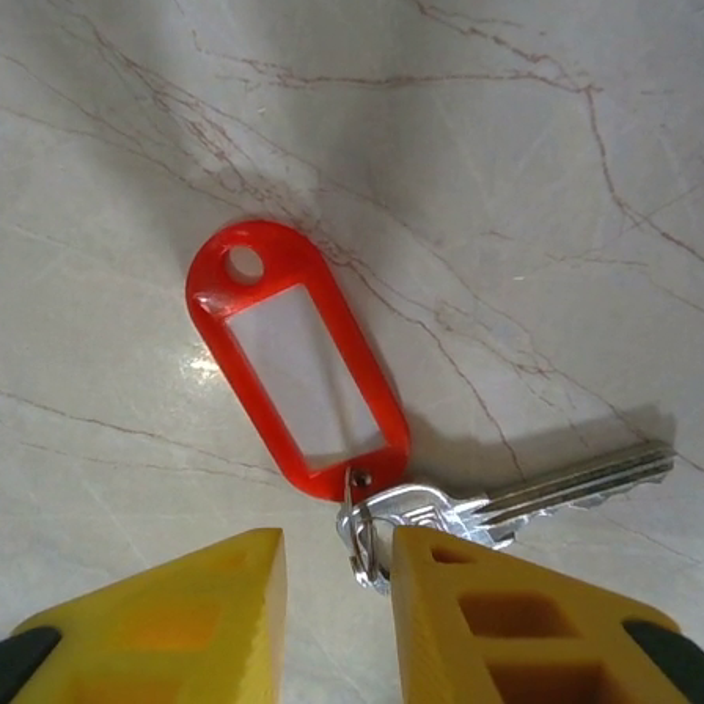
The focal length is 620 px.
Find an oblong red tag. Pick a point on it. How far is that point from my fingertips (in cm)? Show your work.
Where the fingertips would meet: pixel (337, 562), depth ≈ 9.3 cm
Oblong red tag: pixel (217, 294), depth ≈ 9.2 cm
Forward = object depth - fingertip depth = 9.2 - 9.3 = -0.1 cm
Right of the fingertips ≈ -1.8 cm
Down from the fingertips ≈ -4.0 cm
Total distance = sqrt(forward^2 + right^2 + down^2) = sqrt((-0.1)^2 + (-1.8)^2 + (-4.0)^2) = 4.4 cm
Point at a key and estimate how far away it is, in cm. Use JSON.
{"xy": [486, 519], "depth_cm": 10.1}
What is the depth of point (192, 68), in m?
0.081
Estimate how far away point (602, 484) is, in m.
0.095
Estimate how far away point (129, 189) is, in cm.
8.9
